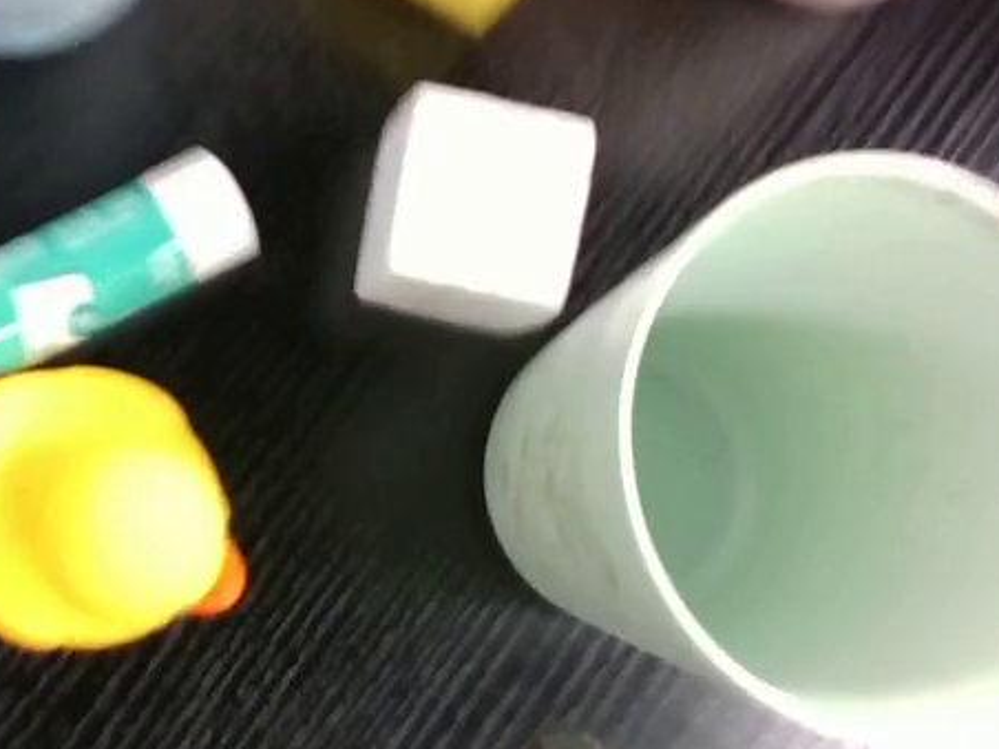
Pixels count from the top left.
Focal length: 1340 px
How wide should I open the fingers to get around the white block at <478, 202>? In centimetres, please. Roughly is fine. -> 4 centimetres
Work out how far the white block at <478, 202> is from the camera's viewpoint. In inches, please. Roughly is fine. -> 9 inches
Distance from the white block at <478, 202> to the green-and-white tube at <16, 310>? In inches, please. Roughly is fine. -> 3 inches
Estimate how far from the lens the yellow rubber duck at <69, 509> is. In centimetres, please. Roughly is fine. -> 20 centimetres
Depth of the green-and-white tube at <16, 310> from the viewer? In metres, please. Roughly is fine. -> 0.23 metres
